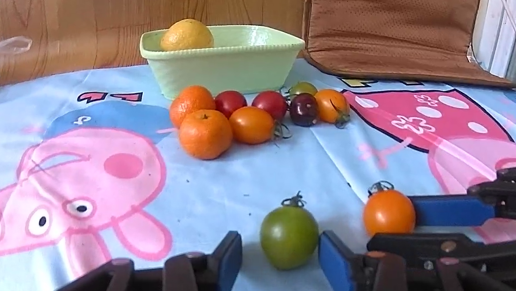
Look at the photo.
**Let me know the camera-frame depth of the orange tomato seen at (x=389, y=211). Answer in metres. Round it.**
approx. 0.17 m

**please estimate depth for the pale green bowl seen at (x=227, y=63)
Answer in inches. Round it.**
approx. 12 in

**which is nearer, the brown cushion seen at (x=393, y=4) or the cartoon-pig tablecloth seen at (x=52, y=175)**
the cartoon-pig tablecloth

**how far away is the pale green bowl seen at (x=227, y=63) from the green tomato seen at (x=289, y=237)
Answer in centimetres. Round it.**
approx. 21 cm

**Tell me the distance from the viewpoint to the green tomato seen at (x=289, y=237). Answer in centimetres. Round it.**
approx. 14 cm

